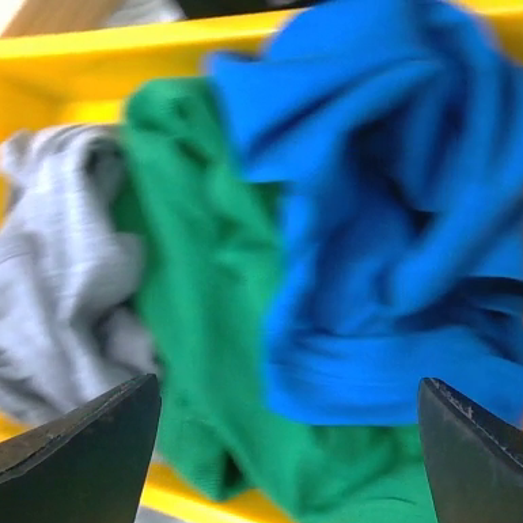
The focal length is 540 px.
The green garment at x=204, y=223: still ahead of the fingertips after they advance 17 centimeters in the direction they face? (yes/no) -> No.
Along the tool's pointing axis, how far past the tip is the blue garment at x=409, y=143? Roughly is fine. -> 10 centimeters.
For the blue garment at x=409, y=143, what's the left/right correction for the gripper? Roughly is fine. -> Right by 4 centimeters.
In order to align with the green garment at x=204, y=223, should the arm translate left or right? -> Left.
